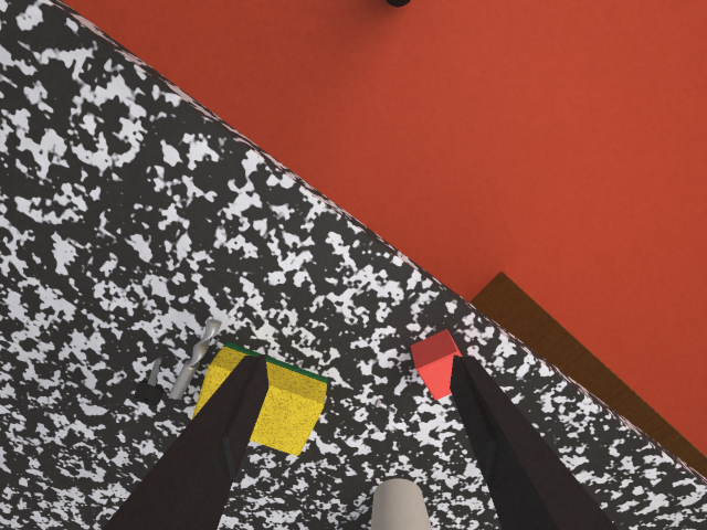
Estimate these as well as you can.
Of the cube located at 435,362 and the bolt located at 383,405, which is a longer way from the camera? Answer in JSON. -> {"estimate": "bolt"}
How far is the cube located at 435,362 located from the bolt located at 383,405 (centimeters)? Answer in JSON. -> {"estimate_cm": 8.3}
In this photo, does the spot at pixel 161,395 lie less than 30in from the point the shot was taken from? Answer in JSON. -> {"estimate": true}
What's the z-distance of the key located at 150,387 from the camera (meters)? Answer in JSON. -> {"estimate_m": 0.295}
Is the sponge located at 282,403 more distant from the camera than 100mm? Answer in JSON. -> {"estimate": true}
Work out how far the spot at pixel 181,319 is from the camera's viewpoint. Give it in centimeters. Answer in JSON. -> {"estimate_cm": 27.3}
